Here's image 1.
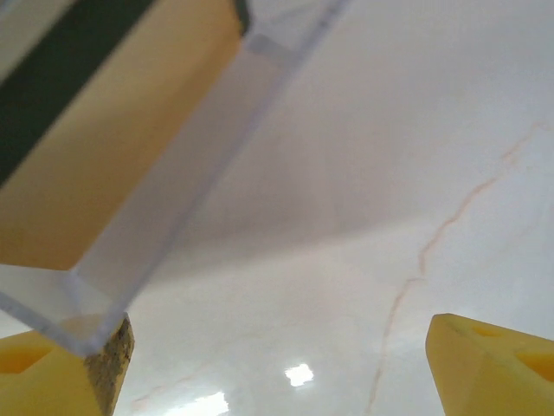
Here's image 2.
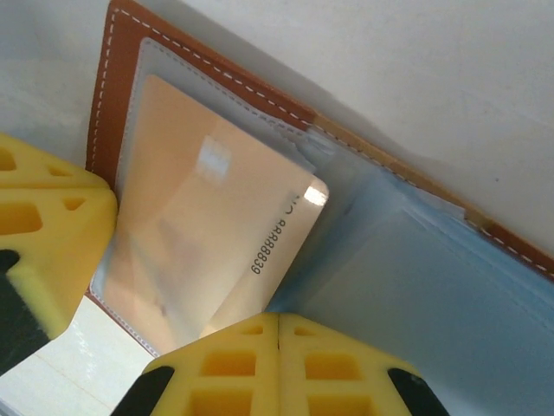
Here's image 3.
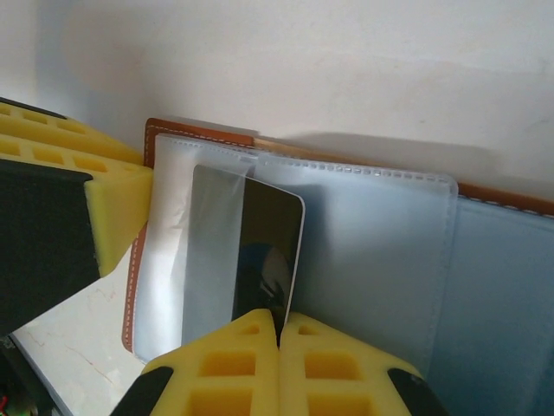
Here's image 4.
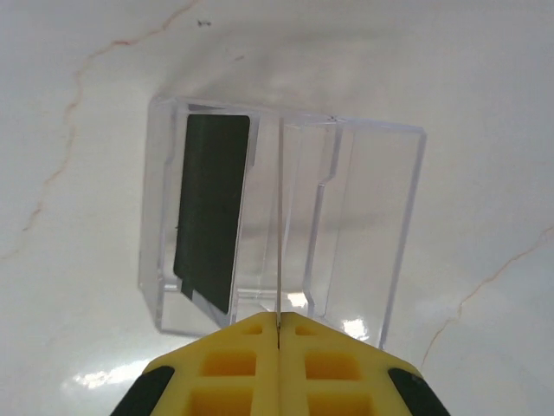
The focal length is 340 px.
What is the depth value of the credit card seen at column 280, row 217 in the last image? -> 0.197 m
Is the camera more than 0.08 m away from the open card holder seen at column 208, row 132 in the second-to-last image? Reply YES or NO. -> YES
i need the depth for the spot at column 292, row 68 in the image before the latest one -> 0.095 m
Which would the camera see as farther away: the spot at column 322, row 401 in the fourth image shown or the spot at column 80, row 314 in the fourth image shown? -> The spot at column 80, row 314 in the fourth image shown
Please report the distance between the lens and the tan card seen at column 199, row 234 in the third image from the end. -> 0.091 m
